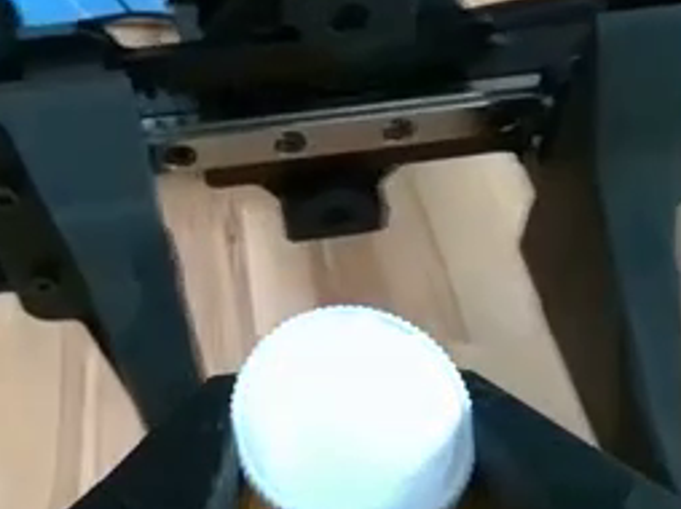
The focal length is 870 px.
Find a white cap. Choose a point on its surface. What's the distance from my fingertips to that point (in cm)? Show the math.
Where the fingertips would meet: at (350, 406), depth ≈ 10.9 cm
White cap: at (347, 395), depth ≈ 9.3 cm
Forward = object depth - fingertip depth = 9.3 - 10.9 = -1.6 cm
Right of the fingertips ≈ -0.2 cm
Down from the fingertips ≈ -0.4 cm
Straight-line distance = sqrt(forward^2 + right^2 + down^2) = sqrt((-1.6)^2 + (-0.2)^2 + (-0.4)^2) = 1.7 cm
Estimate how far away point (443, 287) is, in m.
0.435
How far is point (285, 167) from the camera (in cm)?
14.7
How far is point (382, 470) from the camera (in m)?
0.089
